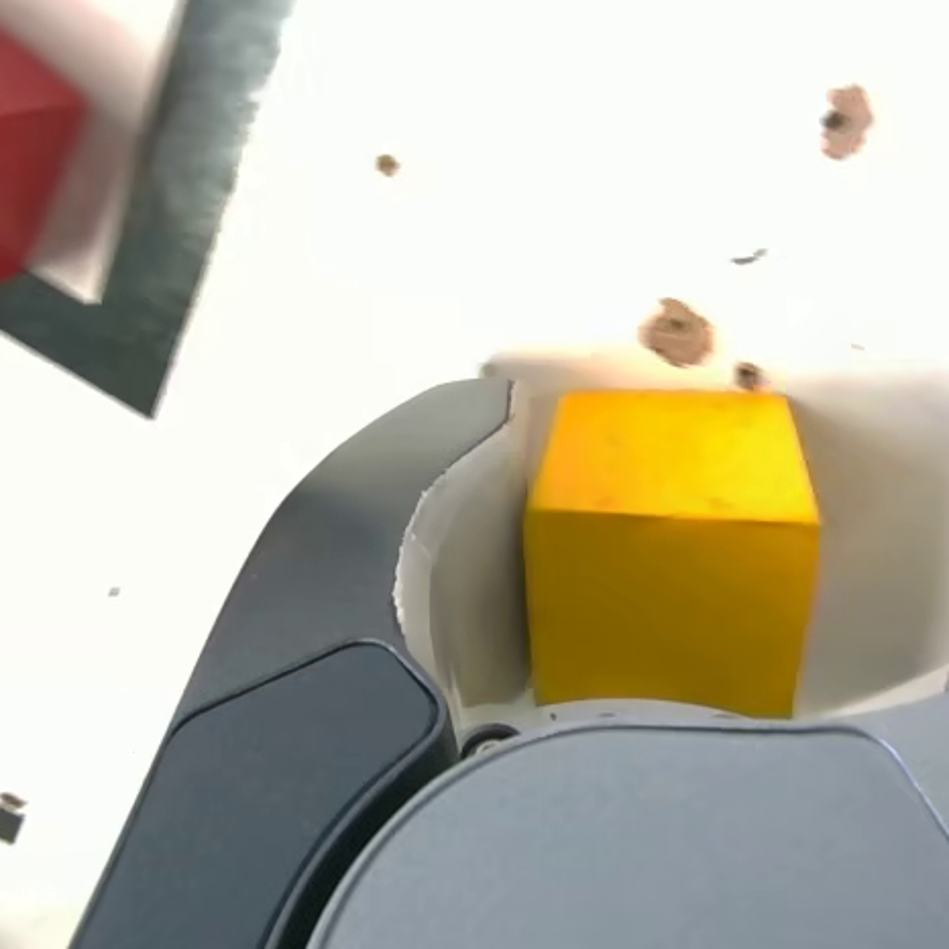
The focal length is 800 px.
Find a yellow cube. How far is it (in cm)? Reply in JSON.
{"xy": [671, 546], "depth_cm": 10.8}
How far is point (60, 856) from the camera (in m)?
0.258
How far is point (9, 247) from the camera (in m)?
0.141
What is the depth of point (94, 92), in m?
0.133
